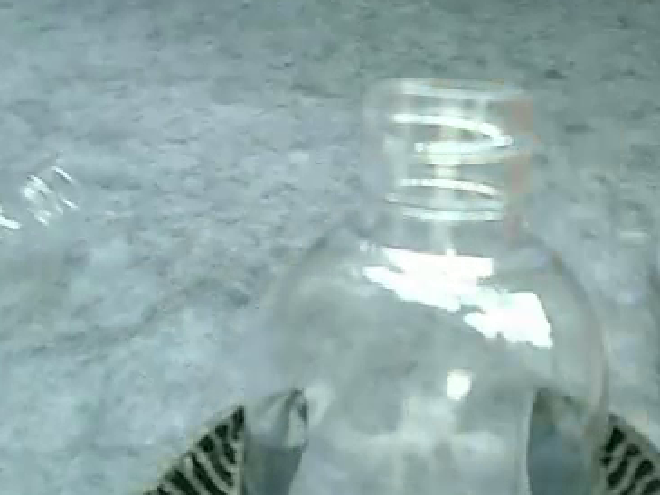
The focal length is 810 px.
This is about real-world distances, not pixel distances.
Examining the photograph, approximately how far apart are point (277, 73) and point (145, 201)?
76 mm

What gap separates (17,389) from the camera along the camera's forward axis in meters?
0.241

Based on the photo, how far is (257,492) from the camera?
0.426 feet

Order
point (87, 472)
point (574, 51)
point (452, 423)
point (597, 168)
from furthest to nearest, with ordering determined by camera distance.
point (574, 51)
point (597, 168)
point (87, 472)
point (452, 423)

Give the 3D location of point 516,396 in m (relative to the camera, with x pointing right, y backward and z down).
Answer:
(0.027, -0.116, 0.022)

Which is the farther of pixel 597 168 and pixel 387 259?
pixel 597 168

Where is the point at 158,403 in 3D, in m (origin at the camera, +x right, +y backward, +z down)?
(-0.047, -0.232, 0.043)

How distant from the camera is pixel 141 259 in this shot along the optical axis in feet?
0.877

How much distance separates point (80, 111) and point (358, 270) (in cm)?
22.9

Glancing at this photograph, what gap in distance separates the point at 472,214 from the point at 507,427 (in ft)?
0.103

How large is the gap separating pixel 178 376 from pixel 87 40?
6.86 inches

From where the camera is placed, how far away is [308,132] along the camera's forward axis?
29.7 cm

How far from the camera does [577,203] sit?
25.9cm

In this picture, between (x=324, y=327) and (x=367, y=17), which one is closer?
(x=324, y=327)

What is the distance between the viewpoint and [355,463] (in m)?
0.117

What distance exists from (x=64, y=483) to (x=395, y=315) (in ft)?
0.458

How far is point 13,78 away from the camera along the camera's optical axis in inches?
13.31

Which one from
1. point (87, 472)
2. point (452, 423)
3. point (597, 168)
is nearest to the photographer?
point (452, 423)

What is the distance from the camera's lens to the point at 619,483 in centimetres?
12.6

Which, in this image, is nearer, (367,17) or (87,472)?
(87,472)

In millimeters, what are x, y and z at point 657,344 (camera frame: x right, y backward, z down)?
(92, -222, 27)

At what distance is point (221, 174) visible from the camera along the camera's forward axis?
0.288 metres

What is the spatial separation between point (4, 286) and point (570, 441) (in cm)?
20.1
